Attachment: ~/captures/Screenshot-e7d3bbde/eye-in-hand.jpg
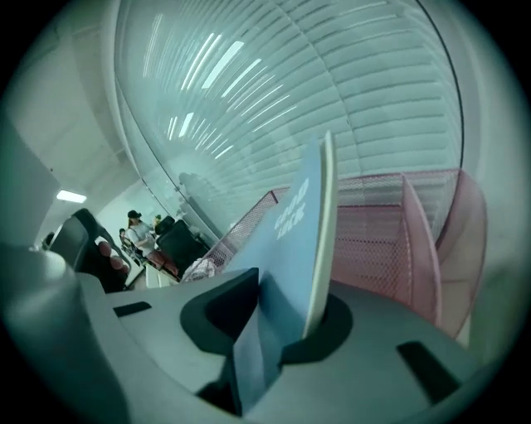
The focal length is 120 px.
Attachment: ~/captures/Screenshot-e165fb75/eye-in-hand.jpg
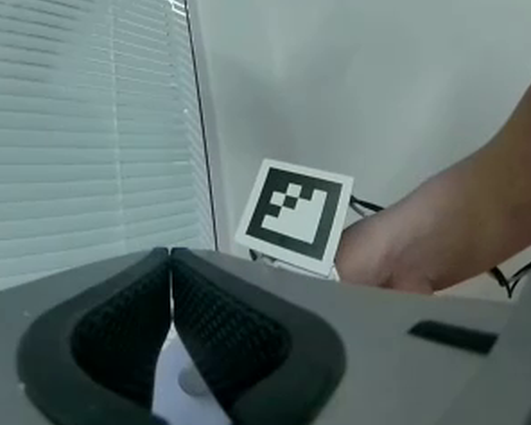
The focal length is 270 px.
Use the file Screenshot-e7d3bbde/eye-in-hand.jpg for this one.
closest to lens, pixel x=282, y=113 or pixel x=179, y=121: pixel x=282, y=113
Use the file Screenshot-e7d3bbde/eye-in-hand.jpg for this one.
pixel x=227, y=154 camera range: 33.8 cm
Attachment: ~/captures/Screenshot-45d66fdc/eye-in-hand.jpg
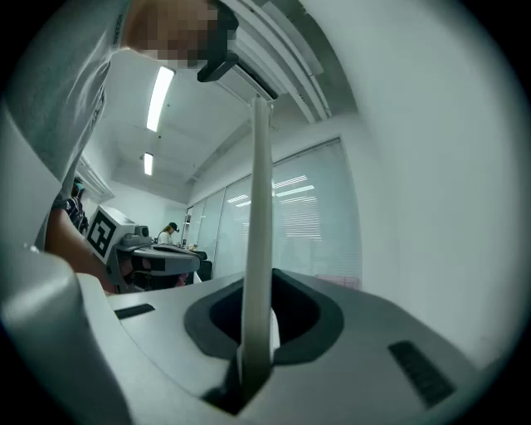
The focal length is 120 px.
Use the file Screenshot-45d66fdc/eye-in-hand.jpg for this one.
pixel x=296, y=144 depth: 132.3 cm
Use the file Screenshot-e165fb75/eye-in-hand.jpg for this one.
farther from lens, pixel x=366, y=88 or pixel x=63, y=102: pixel x=366, y=88
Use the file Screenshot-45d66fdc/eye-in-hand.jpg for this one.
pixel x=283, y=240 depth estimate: 119.9 cm
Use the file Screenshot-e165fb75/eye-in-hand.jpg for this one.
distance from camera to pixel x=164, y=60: 40.0 cm
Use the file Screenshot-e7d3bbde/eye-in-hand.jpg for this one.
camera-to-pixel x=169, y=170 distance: 61.3 cm
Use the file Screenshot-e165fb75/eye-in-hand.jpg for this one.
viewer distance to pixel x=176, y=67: 42.0 cm
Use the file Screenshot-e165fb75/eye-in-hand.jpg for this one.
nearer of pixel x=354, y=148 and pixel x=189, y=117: pixel x=189, y=117
